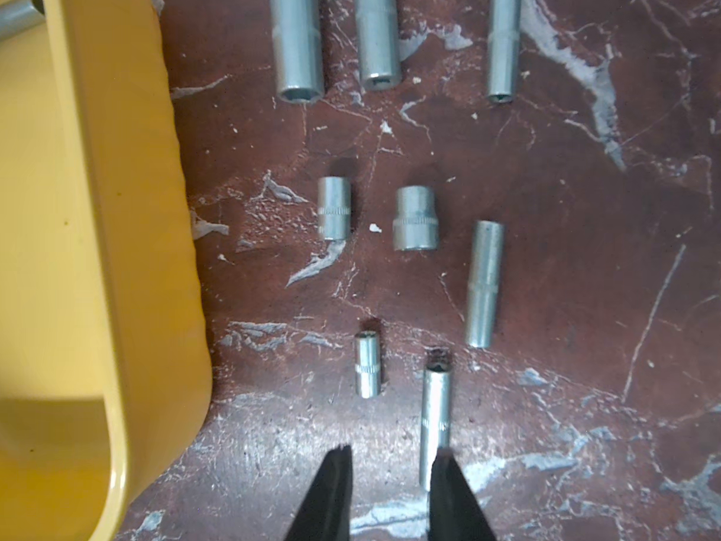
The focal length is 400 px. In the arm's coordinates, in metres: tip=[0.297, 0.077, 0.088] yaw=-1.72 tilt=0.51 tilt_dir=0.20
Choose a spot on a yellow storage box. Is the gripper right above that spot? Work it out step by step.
Yellow storage box: pixel (19, 361)
Going straight down, the gripper lands at: (420, 376)
Error right in the image ≈ -0.214 m
Error up in the image ≈ -0.009 m (measured in the arm's xy plane; from this camera angle, the point appears above the landing spot)
Image right, in the arm's axes = (cos(yaw), sin(yaw)) = (cos(-1.72), sin(-1.72)) = (-0.149, -0.989)
Image up, in the arm's axes = (-sin(yaw), cos(yaw)) = (0.989, -0.149)
Move = error right × image right + error up × image up = -0.214 × (-0.149, -0.989) + (-0.009) × (0.989, -0.149) = (0.023, 0.213) m
Target = tip + move = (0.297, 0.077) + (0.023, 0.213) = (0.320, 0.290) m
Distance to move = √(0.023² + 0.213²) = 0.214 m
Lined up (within 0.02 m)? 0.214 ≥ 0.02, so no
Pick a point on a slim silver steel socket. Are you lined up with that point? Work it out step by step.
Slim silver steel socket: pixel (334, 192)
Going straight down, the gripper lands at: (420, 376)
Error right in the image ≈ -0.036 m
Error up in the image ≈ 0.070 m
Image right, in the arm's axes = (cos(yaw), sin(yaw)) = (cos(-1.72), sin(-1.72)) = (-0.149, -0.989)
Image up, in the arm's axes = (-sin(yaw), cos(yaw)) = (0.989, -0.149)
Move = error right × image right + error up × image up = -0.036 × (-0.149, -0.989) + 0.070 × (0.989, -0.149) = (0.075, 0.025) m
Target = tip + move = (0.297, 0.077) + (0.075, 0.025) = (0.372, 0.102) m
Distance to move = √(0.075² + 0.025²) = 0.079 m
Lined up (within 0.02 m)? 0.079 ≥ 0.02, so no
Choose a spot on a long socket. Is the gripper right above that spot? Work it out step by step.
Long socket: pixel (504, 38)
Going straight down, the gripper lands at: (420, 376)
Error right in the image ≈ 0.031 m
Error up in the image ≈ 0.124 m
Image right, in the arm's axes = (cos(yaw), sin(yaw)) = (cos(-1.72), sin(-1.72)) = (-0.149, -0.989)
Image up, in the arm's axes = (-sin(yaw), cos(yaw)) = (0.989, -0.149)
Move = error right × image right + error up × image up = 0.031 × (-0.149, -0.989) + 0.124 × (0.989, -0.149) = (0.118, -0.049) m
Target = tip + move = (0.297, 0.077) + (0.118, -0.049) = (0.415, 0.028) m
Distance to move = √(0.118² + (-0.049)²) = 0.128 m
Lined up (within 0.02 m)? 0.128 ≥ 0.02, so no
